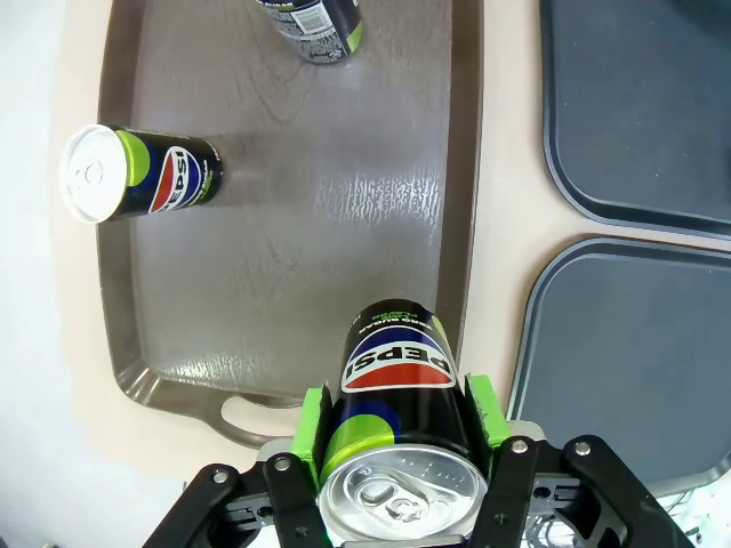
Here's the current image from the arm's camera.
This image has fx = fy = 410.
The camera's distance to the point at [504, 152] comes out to 27.2 cm.
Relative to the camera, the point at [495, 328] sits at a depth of 30.4 cm.
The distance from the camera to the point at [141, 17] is 25.6 cm.
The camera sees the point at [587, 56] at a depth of 24.6 cm.
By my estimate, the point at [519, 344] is 30.5 cm from the camera.
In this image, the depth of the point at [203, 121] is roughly 27.8 cm.
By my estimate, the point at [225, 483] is 9.3 cm from the camera.
